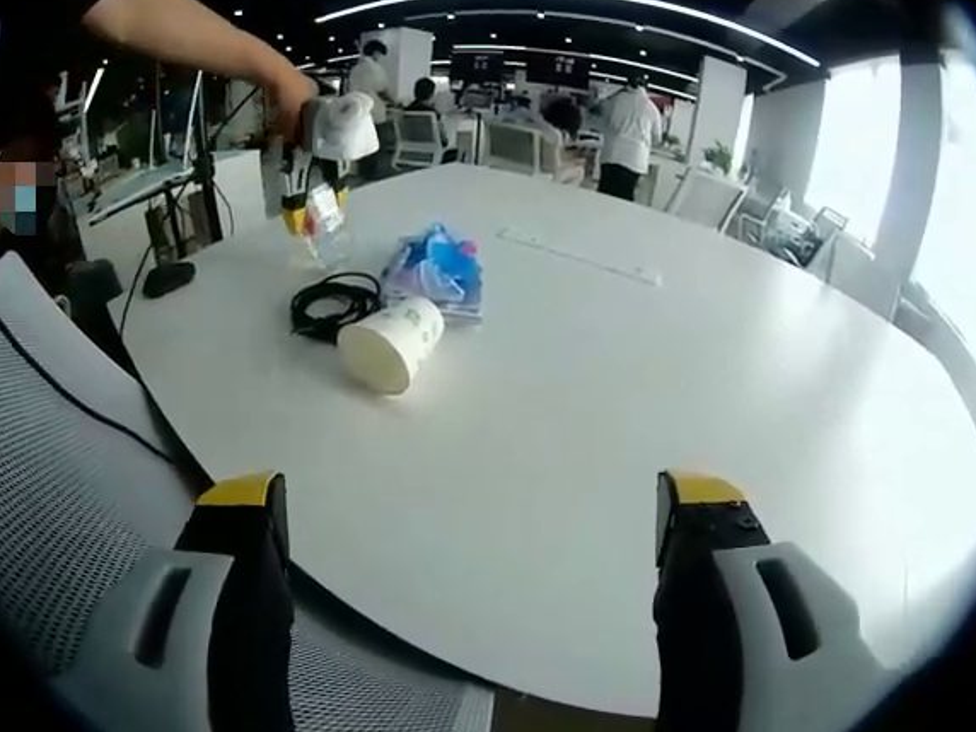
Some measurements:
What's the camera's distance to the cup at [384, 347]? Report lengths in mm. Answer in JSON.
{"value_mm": 285}
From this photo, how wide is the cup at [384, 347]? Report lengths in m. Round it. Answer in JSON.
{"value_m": 0.07}
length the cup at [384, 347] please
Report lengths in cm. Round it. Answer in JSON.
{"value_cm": 10}
